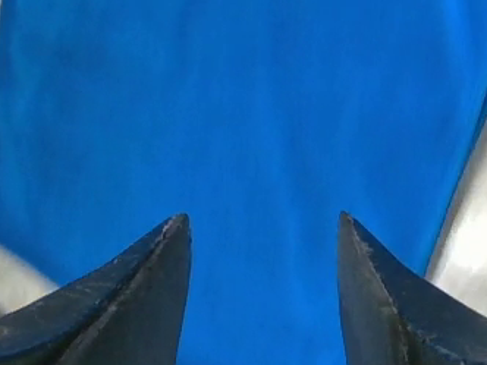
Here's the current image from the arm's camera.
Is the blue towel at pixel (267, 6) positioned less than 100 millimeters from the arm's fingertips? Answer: no
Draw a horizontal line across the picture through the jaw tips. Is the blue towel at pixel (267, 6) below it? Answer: no
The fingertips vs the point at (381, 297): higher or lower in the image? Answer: higher
